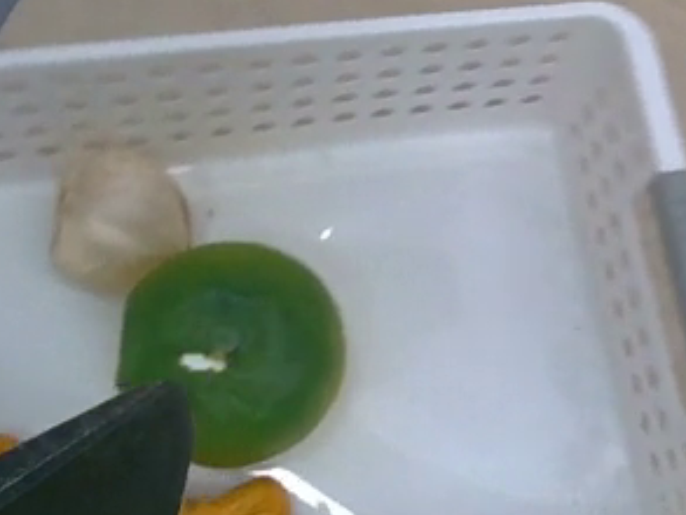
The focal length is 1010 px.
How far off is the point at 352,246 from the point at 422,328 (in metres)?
0.042

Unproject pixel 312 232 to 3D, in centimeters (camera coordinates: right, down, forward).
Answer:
(-1.0, -1.0, 39.9)

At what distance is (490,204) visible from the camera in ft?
1.327

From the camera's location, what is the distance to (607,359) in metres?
0.386

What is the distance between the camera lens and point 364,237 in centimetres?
39.9

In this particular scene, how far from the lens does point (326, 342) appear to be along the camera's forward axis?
34.3cm

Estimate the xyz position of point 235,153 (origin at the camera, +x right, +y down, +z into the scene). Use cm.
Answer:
(-3.9, -4.0, 40.0)

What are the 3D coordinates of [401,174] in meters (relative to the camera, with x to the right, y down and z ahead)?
(0.025, -0.033, 0.407)

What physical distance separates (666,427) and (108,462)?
26.1 cm

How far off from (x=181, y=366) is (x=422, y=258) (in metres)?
0.112

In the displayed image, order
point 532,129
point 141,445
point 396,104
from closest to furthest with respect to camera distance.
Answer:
1. point 141,445
2. point 396,104
3. point 532,129

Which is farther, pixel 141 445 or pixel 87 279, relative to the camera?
pixel 87 279

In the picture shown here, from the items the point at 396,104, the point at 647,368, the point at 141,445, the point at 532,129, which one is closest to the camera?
the point at 141,445

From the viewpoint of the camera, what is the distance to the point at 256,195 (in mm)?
402

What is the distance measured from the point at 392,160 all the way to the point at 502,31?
0.083 meters

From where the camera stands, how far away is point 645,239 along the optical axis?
34.3 centimetres

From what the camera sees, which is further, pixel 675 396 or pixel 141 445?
pixel 675 396

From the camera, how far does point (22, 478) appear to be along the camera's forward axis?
0.111 metres

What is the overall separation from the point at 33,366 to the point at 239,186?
0.097 meters

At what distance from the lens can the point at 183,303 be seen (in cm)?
33.2

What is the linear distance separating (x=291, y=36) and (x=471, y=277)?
0.122 metres

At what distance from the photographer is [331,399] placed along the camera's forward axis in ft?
1.152

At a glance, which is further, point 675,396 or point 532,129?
point 532,129
